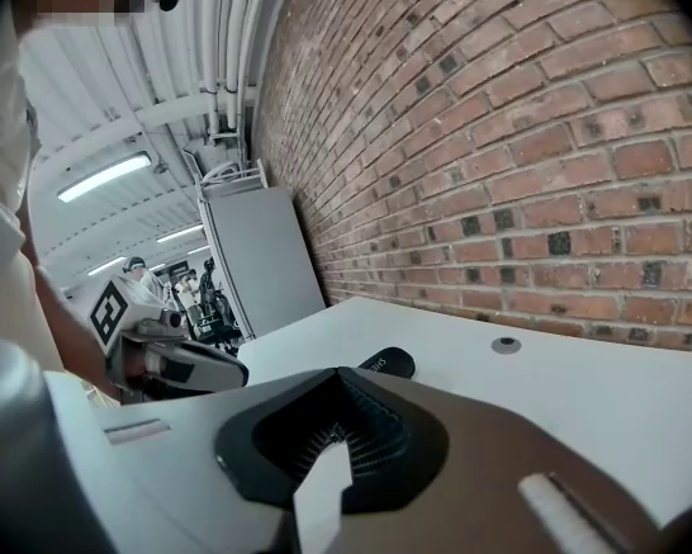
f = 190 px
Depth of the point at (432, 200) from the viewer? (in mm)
444
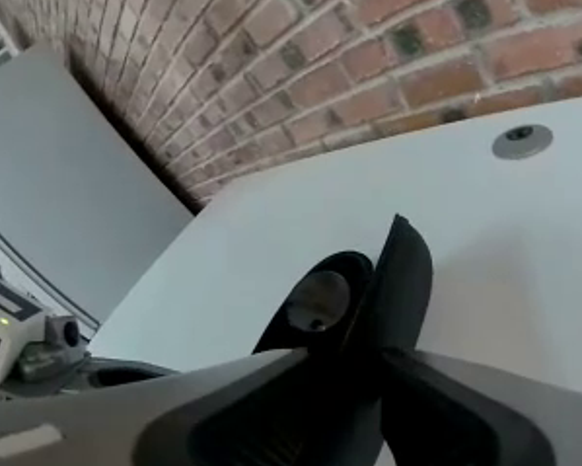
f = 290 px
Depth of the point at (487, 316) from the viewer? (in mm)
151
